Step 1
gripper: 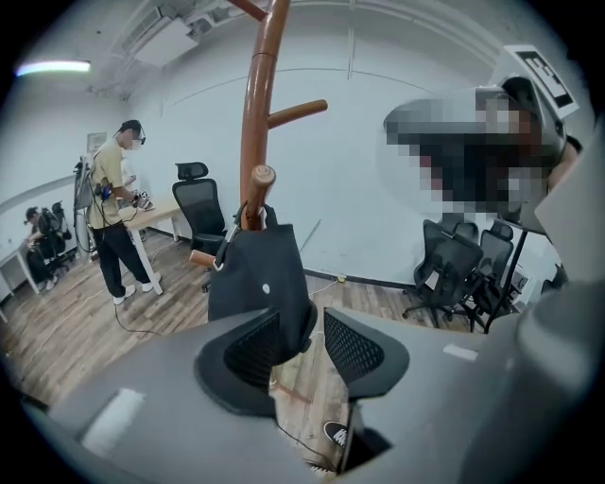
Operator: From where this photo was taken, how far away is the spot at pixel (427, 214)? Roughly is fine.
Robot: 118 centimeters
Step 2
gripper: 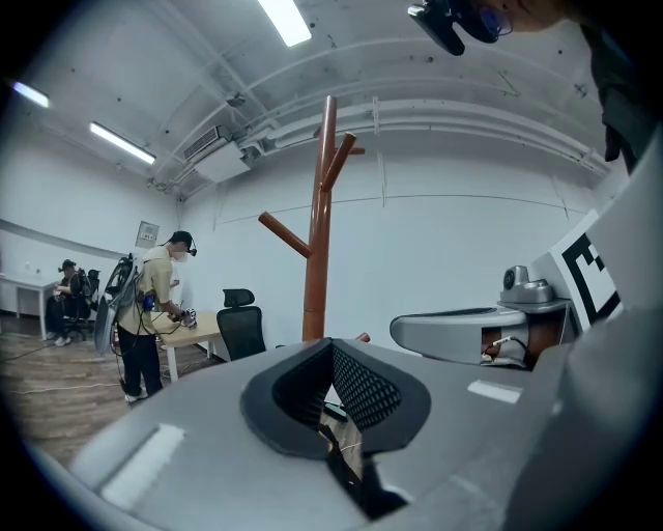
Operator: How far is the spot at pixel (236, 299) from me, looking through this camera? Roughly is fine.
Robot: 128 centimeters
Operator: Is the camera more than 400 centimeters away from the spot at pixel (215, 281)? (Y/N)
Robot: N
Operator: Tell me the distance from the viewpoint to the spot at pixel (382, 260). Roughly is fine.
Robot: 139 centimeters
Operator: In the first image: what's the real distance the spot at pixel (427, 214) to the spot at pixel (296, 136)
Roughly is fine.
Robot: 151 centimeters
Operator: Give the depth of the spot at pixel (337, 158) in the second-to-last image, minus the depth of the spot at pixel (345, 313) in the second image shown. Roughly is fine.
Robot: -24 centimeters
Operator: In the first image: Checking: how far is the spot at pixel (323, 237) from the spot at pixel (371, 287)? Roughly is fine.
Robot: 83 centimeters
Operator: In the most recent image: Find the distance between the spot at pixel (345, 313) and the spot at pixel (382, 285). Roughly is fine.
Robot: 43 centimeters
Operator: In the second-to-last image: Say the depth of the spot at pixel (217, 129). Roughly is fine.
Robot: 121 centimeters
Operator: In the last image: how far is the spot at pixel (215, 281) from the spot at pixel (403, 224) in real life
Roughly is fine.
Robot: 257 centimeters
